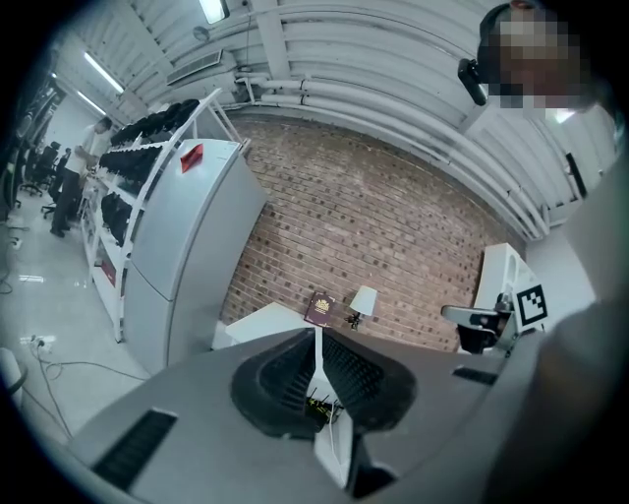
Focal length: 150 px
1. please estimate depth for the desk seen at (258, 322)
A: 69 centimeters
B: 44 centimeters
A
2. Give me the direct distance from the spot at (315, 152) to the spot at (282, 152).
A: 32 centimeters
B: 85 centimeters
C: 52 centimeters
A
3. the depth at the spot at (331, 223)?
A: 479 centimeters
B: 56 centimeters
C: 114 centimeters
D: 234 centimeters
C
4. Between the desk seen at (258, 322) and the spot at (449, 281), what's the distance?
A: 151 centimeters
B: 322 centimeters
A
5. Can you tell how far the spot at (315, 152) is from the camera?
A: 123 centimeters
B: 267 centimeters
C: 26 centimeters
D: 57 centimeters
A
